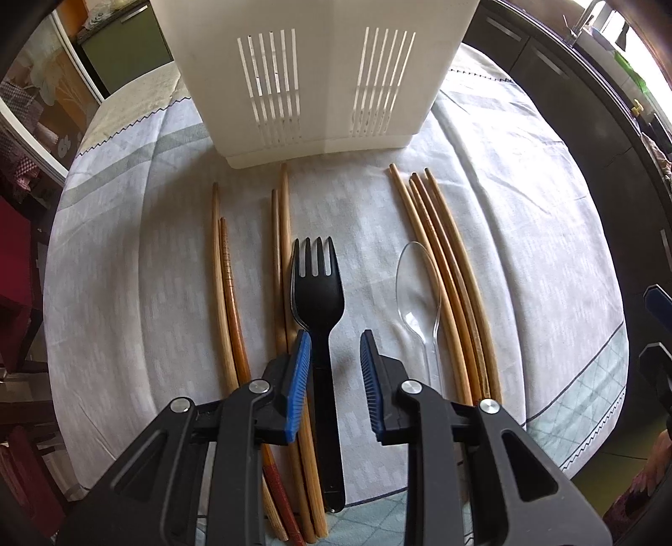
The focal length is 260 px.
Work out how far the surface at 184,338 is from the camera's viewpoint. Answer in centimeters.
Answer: It's about 12.8 cm away.
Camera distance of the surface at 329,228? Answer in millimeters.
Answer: Looks like 148 mm.
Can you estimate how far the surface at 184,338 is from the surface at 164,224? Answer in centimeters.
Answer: ~7.7 cm
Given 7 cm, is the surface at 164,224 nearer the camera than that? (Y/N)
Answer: N
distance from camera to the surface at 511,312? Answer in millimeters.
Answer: 141 mm, roughly.
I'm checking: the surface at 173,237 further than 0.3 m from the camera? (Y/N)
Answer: N
